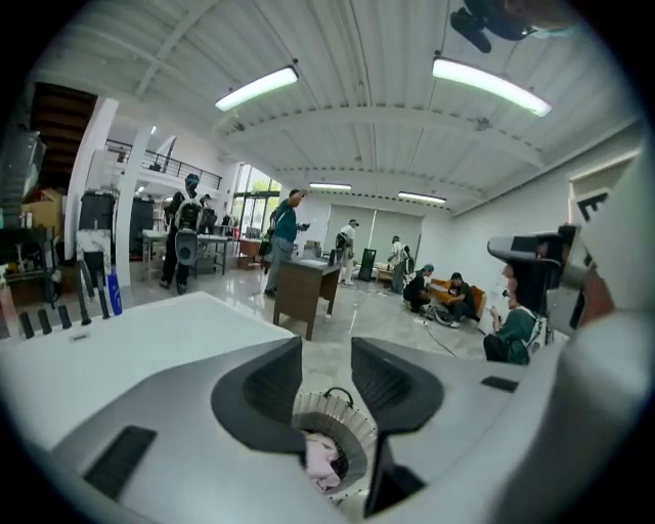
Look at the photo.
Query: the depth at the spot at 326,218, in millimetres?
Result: 5439 millimetres.
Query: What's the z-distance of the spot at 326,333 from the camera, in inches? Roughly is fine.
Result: 69 inches.
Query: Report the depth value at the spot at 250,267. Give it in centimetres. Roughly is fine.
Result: 399 centimetres.
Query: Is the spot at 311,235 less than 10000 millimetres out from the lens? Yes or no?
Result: Yes.
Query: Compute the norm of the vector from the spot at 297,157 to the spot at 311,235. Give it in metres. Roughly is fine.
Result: 2.84 metres.
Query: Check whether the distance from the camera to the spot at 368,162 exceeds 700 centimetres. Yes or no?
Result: No.
